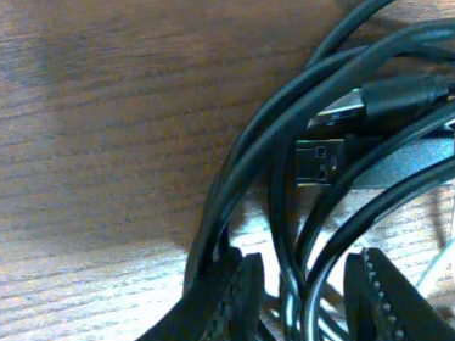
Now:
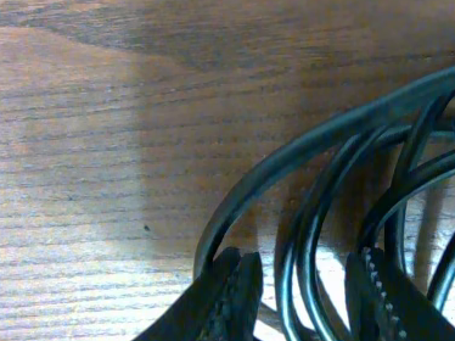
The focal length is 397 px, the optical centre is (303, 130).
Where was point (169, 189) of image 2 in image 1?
[8, 210]
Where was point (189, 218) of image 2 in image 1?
[34, 238]
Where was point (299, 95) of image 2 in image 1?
[137, 103]
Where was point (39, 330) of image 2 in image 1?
out of view
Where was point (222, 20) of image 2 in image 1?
[44, 32]
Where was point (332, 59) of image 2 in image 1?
[166, 65]
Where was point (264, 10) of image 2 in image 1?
[89, 20]
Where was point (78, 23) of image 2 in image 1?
out of view
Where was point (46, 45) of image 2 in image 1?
out of view
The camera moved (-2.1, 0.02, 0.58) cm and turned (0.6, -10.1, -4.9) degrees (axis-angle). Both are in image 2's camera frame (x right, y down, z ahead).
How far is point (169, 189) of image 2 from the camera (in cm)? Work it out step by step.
In image 1: (8, 210)
Lens distortion: small
With the camera's turn undone = (8, 210) rotated by (-0.6, 10.1, 4.9) degrees = (99, 186)
Disparity in x = 99 - 169 = -70 px
Pixels from centre = 99 - 303 = -204 px
Depth = (focal length · move right - pixels from centre · move ahead) / disparity = (397 · (-2.1) - (-204) · 0.58) / (-70) = (-833.7 - (-118.32)) / (-70) = -715.38 / (-70) = 10.2 cm
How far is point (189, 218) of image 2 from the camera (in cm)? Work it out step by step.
In image 1: (34, 238)
Lens distortion: small
With the camera's turn undone = (34, 238) rotated by (-0.6, 10.1, 4.9) degrees = (118, 214)
Disparity in x = 118 - 189 = -71 px
Pixels from centre = 118 - 303 = -185 px
Depth = (focal length · move right - pixels from centre · move ahead) / disparity = (397 · (-2.1) - (-185) · 0.58) / (-71) = (-833.7 - (-107.3)) / (-71) = -726.4 / (-71) = 10.2 cm
